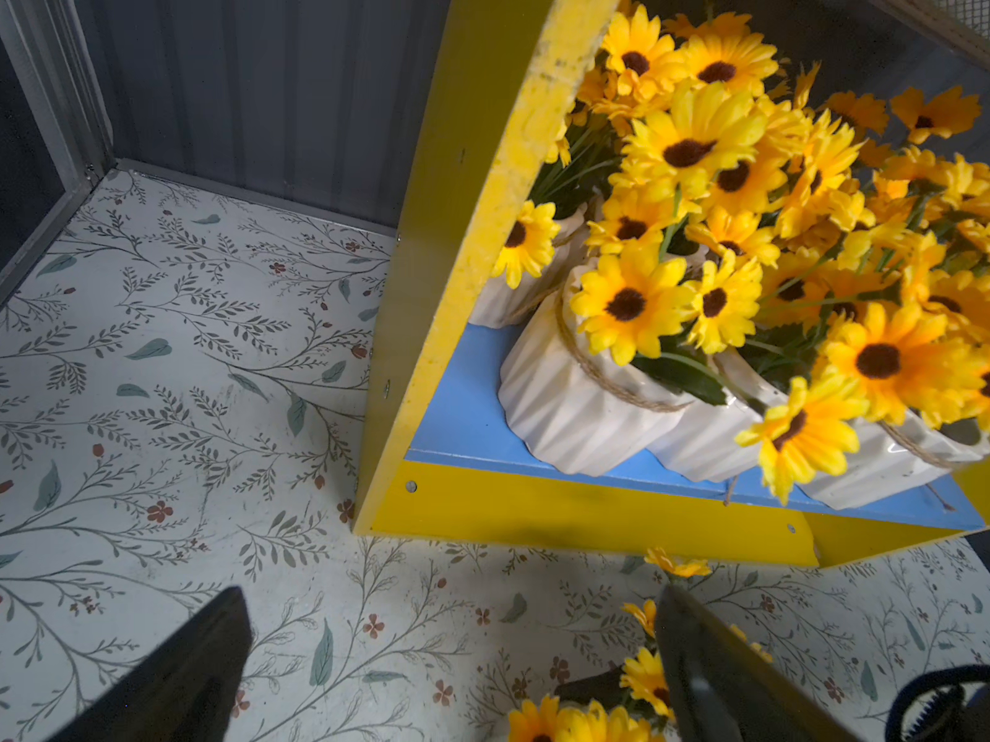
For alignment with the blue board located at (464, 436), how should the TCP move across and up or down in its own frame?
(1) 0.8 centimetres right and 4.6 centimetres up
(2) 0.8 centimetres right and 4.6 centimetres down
(2)
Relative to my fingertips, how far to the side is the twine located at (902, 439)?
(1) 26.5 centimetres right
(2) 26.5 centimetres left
(1)
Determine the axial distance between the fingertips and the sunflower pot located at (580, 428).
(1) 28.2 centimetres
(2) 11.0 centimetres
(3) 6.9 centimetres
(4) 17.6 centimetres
(2)
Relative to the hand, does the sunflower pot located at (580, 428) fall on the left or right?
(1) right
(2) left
(1)
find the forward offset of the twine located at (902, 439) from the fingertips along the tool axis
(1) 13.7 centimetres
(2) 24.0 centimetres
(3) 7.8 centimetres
(1)
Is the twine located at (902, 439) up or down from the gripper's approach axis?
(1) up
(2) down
(2)
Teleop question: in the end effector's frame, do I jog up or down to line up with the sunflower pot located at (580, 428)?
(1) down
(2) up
(1)
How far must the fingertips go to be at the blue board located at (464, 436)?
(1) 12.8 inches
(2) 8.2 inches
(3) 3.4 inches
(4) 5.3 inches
(4)
